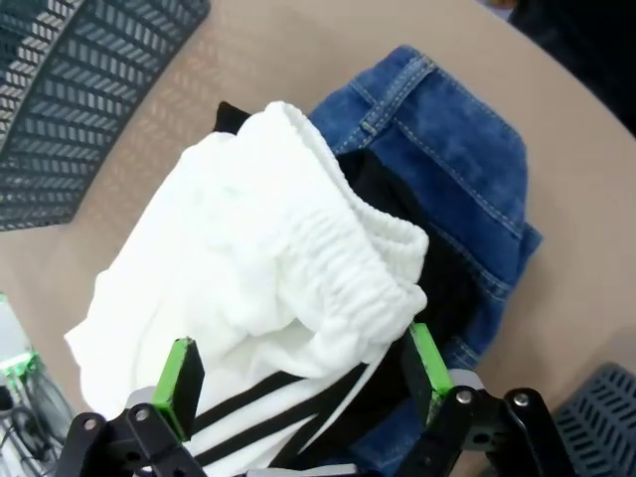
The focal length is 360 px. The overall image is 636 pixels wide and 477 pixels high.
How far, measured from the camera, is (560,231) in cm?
21.7

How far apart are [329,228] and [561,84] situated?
229mm

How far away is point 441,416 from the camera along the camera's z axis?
0.282ft

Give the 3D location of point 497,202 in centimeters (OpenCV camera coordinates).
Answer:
(9.5, -2.4, 17.5)

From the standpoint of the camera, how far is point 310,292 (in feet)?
0.42

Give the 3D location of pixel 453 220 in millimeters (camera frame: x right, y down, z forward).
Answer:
(75, -15, 192)

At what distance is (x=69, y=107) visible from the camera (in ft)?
0.73

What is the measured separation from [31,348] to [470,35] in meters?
0.85

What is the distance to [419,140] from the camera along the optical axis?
19.1cm

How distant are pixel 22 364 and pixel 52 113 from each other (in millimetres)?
618

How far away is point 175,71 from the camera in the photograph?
285 millimetres

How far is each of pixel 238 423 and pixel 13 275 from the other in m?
0.42

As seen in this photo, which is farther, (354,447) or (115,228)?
(115,228)

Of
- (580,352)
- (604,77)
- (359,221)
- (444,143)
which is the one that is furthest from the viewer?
(604,77)

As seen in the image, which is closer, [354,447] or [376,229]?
[376,229]

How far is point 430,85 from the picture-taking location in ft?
0.59

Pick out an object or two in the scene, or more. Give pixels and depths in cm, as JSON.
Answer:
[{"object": "elastic waistband", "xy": [348, 264], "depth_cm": 12.5}]

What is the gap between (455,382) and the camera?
10.2 cm
